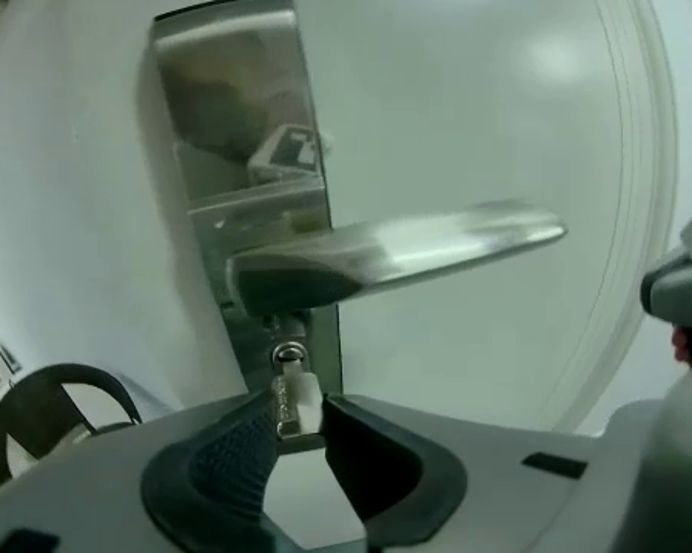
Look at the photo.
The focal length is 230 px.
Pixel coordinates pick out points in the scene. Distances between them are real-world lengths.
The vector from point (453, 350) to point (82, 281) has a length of 281 mm.
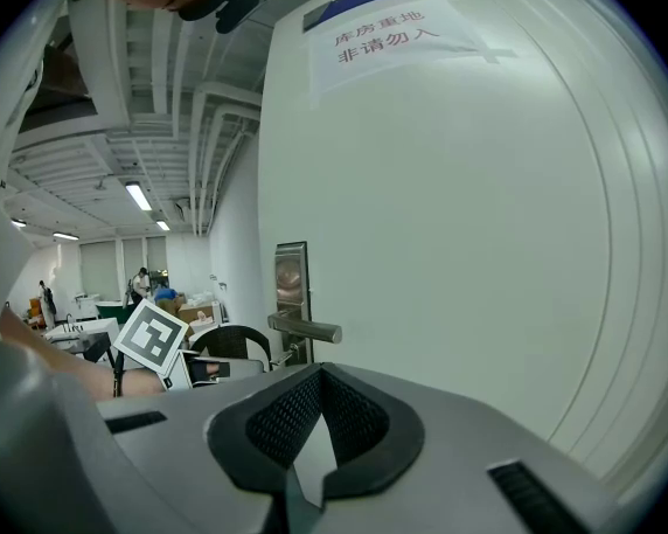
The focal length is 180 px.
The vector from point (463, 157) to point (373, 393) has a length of 251 mm.
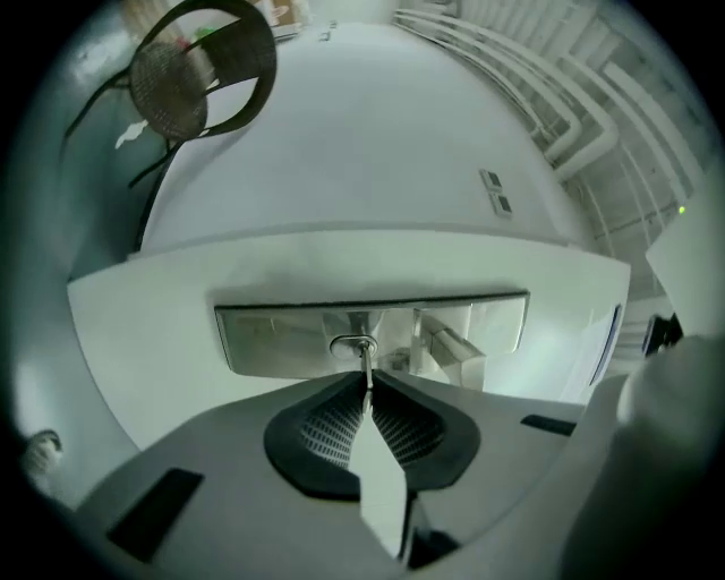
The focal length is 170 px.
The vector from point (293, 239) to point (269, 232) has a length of 23 mm.
